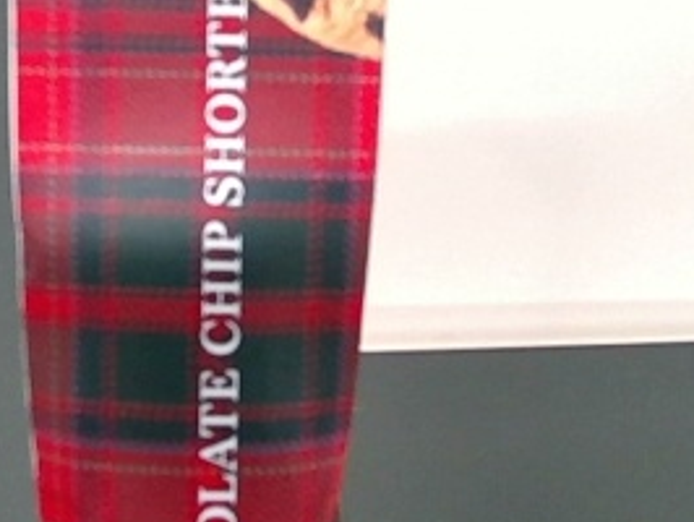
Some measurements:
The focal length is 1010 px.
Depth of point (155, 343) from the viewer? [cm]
10.8 cm.
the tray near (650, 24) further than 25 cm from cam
Yes.
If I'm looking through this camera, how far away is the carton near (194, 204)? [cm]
10.5 cm.
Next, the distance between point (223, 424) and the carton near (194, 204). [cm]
2.4 cm.
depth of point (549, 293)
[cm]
45.9 cm.
